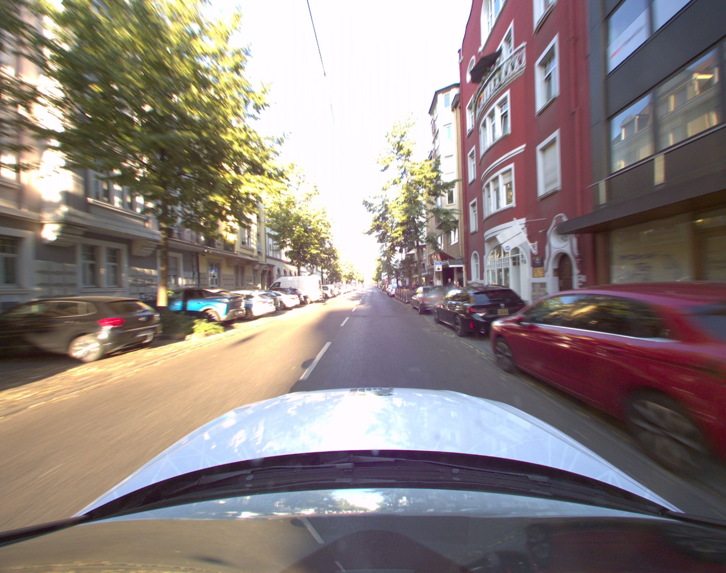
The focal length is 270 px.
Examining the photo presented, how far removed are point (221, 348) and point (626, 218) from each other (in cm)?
1116

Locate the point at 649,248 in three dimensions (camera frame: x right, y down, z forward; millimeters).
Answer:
(7667, -976, 7413)

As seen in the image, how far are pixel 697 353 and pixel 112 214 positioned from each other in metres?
17.6

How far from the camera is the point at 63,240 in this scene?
1054cm

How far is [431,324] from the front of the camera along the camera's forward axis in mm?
10668

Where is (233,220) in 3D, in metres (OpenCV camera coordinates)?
(-5.58, -2.64, 11.30)

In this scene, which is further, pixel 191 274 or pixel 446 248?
pixel 446 248

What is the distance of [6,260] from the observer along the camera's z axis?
11111 millimetres

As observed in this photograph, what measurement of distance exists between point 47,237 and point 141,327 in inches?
306

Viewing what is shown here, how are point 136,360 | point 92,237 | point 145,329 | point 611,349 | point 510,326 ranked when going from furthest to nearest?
1. point 92,237
2. point 145,329
3. point 136,360
4. point 510,326
5. point 611,349

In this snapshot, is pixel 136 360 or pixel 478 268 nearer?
pixel 136 360

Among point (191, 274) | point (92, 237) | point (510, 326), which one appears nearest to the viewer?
point (510, 326)

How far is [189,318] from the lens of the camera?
10.0 m

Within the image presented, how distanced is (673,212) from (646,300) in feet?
21.3

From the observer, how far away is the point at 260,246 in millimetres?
30358

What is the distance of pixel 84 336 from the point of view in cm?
617

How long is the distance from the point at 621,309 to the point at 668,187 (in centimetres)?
515

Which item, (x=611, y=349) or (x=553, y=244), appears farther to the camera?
(x=553, y=244)

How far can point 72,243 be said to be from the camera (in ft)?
35.9

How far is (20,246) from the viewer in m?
9.76

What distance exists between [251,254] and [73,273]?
49.7 ft

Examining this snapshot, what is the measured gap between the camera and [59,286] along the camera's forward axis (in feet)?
35.1

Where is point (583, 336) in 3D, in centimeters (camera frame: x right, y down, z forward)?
(237, 56, 299)
